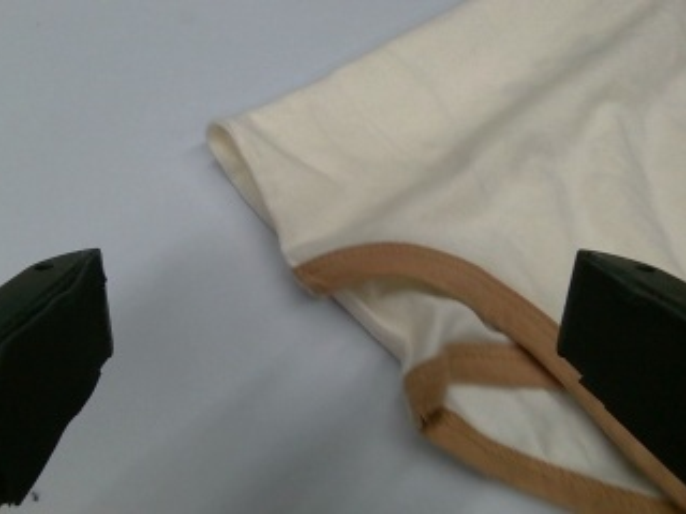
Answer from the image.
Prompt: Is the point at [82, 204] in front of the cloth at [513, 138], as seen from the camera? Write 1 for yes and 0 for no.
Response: 1

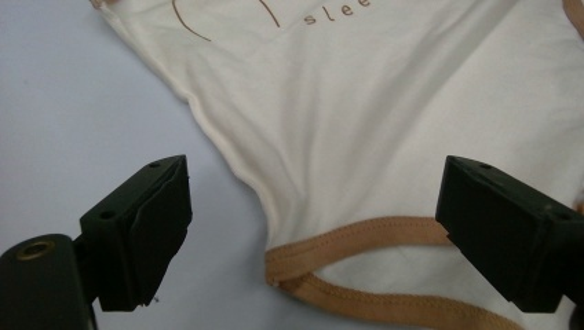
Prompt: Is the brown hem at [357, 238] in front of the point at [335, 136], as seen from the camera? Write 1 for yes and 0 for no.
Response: 1

